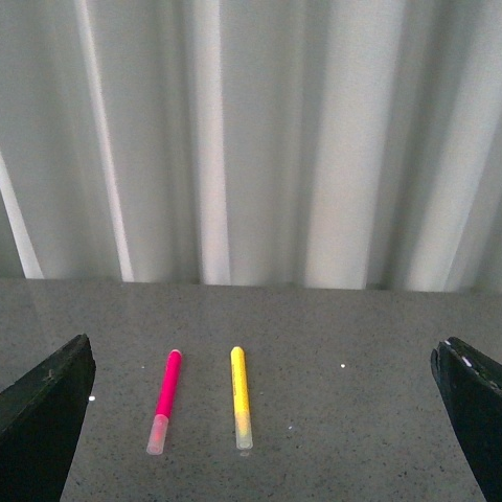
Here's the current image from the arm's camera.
What is the vertical displacement of the pink pen from the gripper axis in the tool frame?
283mm down
how far forward must the claw go to be level with the pink pen
215mm
Measure the sideways offset of the pink pen from the jaws.
70mm left
